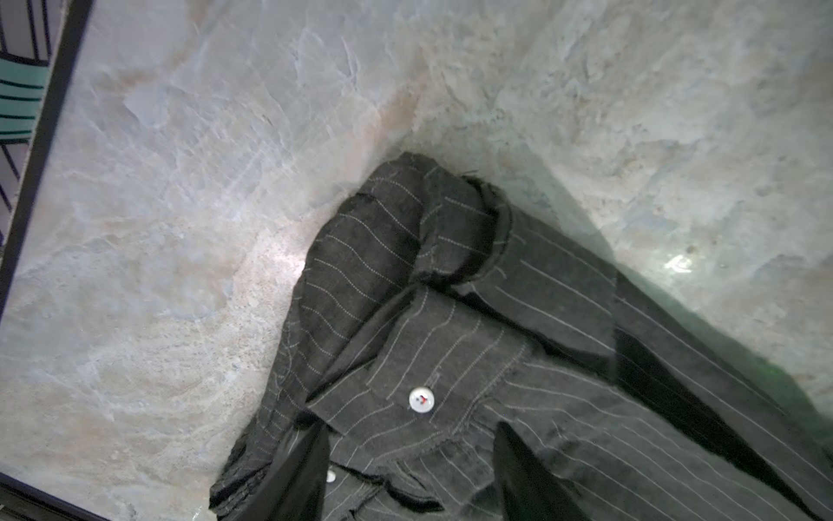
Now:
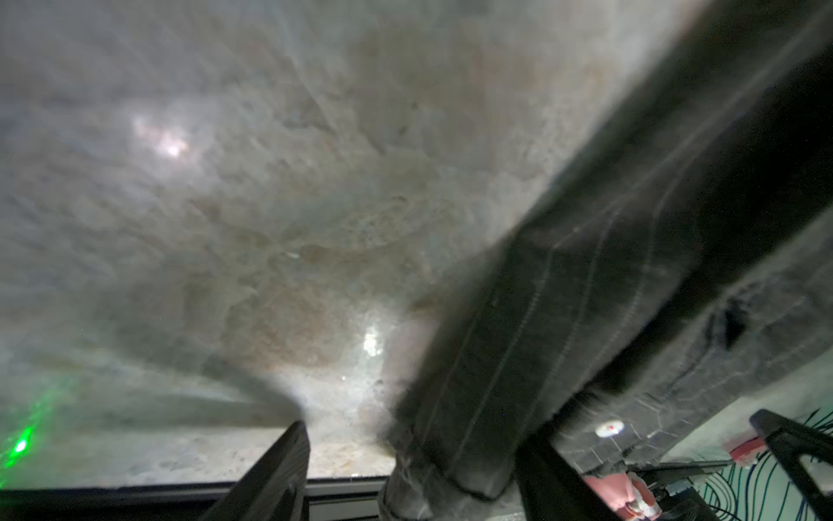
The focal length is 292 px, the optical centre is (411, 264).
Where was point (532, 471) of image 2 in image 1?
on the gripper
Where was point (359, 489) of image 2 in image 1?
out of view
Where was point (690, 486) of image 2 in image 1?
out of view
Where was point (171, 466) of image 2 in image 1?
out of view
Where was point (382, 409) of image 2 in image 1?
out of view
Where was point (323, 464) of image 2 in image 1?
out of view
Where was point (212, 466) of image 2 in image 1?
out of view
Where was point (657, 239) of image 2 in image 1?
out of view
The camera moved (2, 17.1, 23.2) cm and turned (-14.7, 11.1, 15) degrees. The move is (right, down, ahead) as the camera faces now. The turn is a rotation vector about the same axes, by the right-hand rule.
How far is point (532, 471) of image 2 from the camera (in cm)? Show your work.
Same point in image 1: it moves with the camera, so can't triangulate
Depth ≈ 7.9 cm
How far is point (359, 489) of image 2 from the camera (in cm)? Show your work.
Same point in image 1: out of view, so can't triangulate
Depth ≈ 13.7 cm
